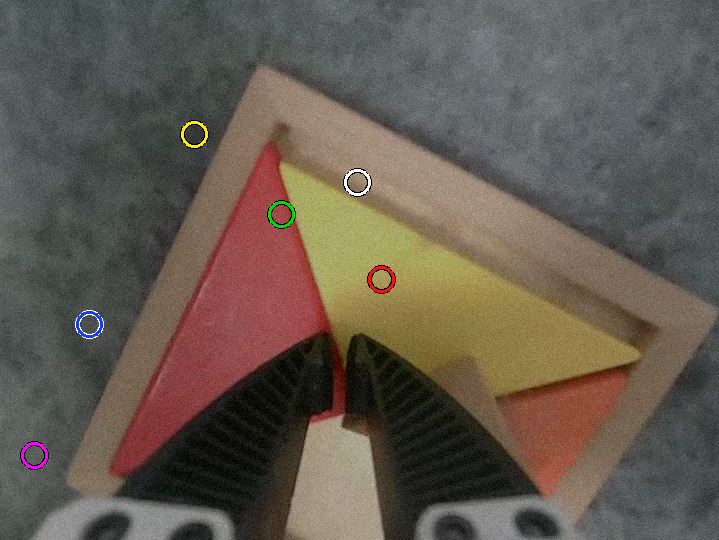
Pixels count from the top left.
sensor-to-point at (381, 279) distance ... 124mm
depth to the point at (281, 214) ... 122mm
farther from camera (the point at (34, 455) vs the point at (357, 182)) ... The point at (34, 455)
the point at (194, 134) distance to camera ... 126mm
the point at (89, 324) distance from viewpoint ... 136mm
